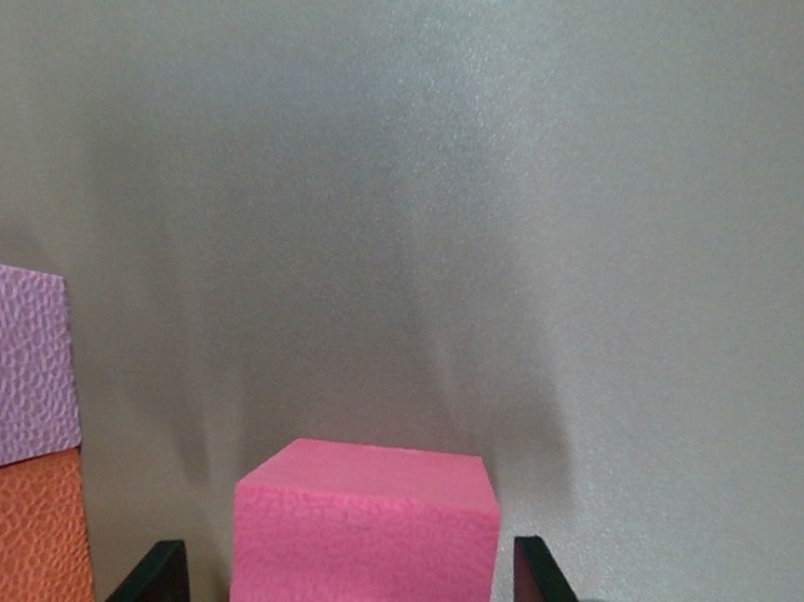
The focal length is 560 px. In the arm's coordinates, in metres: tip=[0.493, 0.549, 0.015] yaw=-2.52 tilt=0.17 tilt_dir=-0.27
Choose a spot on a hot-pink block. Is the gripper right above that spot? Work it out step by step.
Hot-pink block: at (364, 558)
Spot straight below the gripper: (351, 546)
Offset right in the picture ≈ 0.010 m
Offset up in the picture ≈ 0.012 m (measured in the arm's xy plane; from this camera angle, the point appears below the landing spot)
Picture right, in the arm's axes = (cos(yaw), sin(yaw)) = (cos(-2.52), sin(-2.52)) = (-0.813, -0.582)
Picture up, in the arm's axes = (-sin(yaw), cos(yaw)) = (0.582, -0.813)
Move = offset right × picture right + offset up × picture up = 0.010 × (-0.813, -0.582) + 0.012 × (0.582, -0.813) = (-0.001, -0.016) m
Target = tip + move = (0.493, 0.549) + (-0.001, -0.016) = (0.492, 0.533) m
Distance to move = √((-0.001)² + (-0.016)²) = 0.016 m
Lined up (within 0.02 m)? 0.016 < 0.02, so yes
